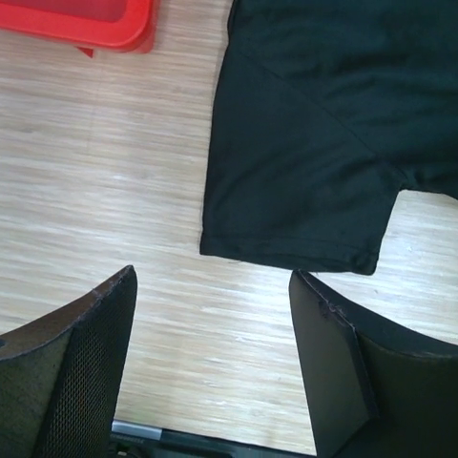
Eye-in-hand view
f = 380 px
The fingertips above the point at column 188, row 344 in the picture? Yes
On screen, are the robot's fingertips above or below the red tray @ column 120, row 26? Below
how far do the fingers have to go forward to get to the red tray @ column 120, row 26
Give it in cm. 13.8 centimeters
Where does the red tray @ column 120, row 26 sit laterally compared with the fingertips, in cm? Left: 5.3 centimeters
